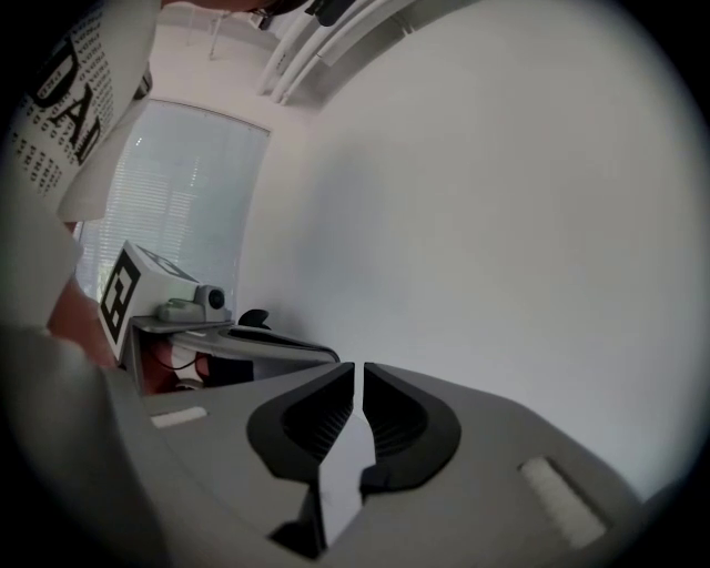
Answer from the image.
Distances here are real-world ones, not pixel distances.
Find the distance between the point at 292,250 and the point at 475,220. Round it. Say it as you would aloud.
ninety-four centimetres
Between the point at 217,199 and the point at 450,302, which is nearer the lens?
the point at 450,302
What's the range from the camera to the point at 292,250? Round it. Say it as you would aloud.
ninety-eight centimetres
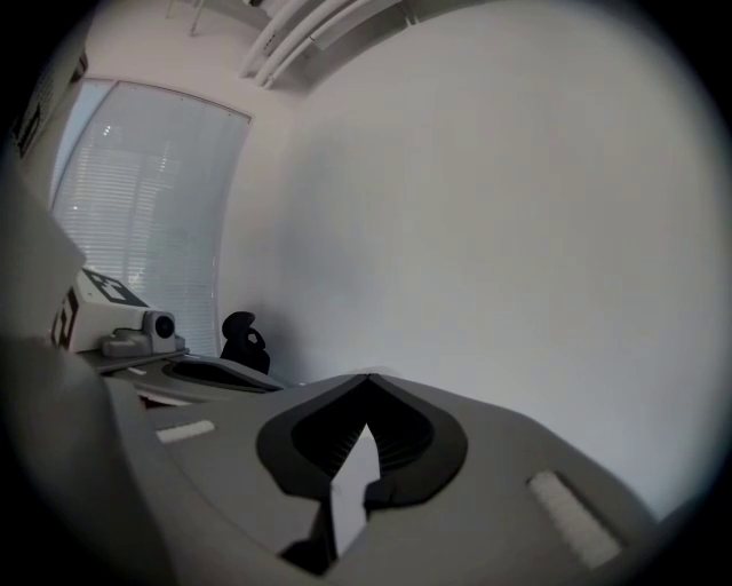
Find the distance between the point at 328,335 and the point at 384,359. Round it. Say it as you would aloud.
twenty-six centimetres
Between the point at 247,266 and the point at 372,288, which is nearer the lens?
the point at 372,288
What's the range from the camera to the point at 384,359? Round it. Say it as you would aloud.
forty-nine centimetres
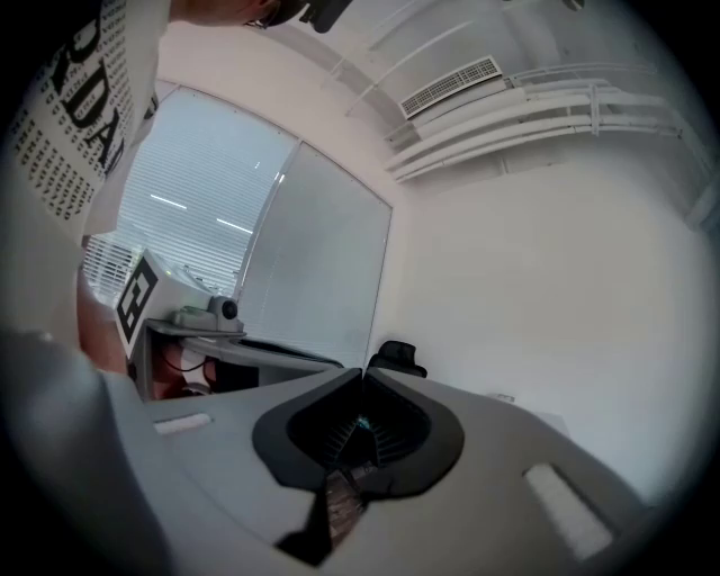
Find the distance between the point at 368,195 and the point at 437,249. Round it. Say it as you would aloud.
eighty-five centimetres
Between the point at 368,195 and the point at 312,245, which is nearer the lens?
the point at 312,245
What's the range from the camera to the point at 458,285? Round it. Say it as you would aloud.
one hundred thirty-five centimetres
